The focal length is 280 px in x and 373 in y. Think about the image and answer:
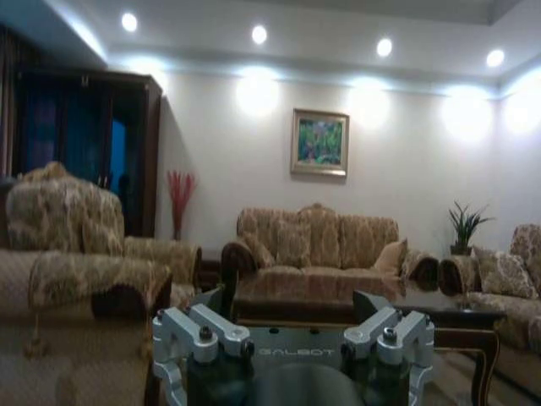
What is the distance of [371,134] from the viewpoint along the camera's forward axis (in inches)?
150.15

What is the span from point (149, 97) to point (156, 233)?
4.220 ft

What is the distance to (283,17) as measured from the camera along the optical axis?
301.5cm

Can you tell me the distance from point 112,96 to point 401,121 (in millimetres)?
3772

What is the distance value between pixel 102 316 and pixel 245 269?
1576 millimetres

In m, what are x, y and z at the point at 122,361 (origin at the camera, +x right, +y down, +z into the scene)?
(-0.781, 0.606, 1.393)

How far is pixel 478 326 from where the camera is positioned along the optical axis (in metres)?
1.69

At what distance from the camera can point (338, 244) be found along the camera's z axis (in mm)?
3415

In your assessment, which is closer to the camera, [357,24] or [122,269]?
[122,269]

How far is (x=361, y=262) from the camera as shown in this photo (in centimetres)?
334.9

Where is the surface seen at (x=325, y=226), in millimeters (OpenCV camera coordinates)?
(637, 207, 3457)

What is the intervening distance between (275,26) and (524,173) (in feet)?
11.12

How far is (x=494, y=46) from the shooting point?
3.22m

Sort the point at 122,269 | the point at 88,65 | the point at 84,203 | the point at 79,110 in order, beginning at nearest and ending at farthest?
the point at 122,269 < the point at 84,203 < the point at 79,110 < the point at 88,65

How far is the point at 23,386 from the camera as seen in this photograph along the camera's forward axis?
1.35 metres

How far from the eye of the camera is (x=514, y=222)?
3506mm

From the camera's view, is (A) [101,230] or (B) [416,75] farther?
(B) [416,75]

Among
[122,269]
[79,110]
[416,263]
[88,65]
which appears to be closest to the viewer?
[122,269]

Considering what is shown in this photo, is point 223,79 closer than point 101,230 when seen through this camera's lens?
No

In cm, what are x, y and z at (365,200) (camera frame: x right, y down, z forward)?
(126.0, -4.3, 378.7)

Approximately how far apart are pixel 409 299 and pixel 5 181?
2459mm

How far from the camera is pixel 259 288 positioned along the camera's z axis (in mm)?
1913

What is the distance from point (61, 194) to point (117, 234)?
1.696 feet
